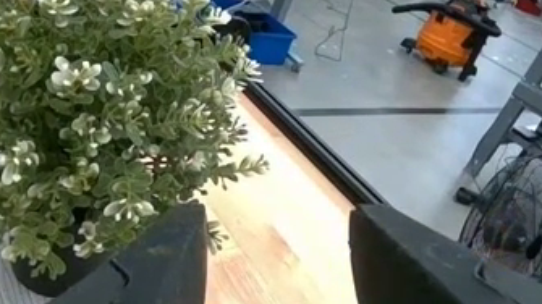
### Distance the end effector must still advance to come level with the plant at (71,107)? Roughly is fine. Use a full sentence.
The along-axis distance from the fingertips to the plant at (71,107) works out to 12 centimetres.

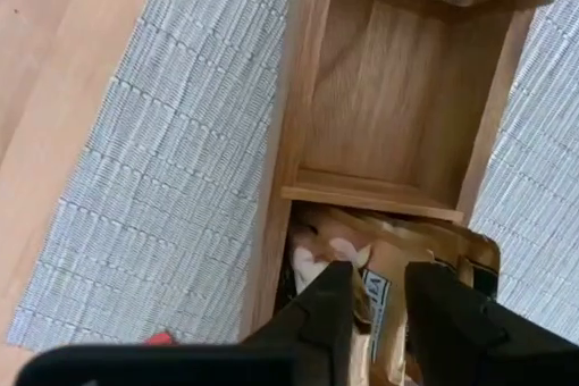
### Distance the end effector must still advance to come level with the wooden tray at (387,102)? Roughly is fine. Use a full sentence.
The along-axis distance from the fingertips to the wooden tray at (387,102) works out to 7 centimetres.

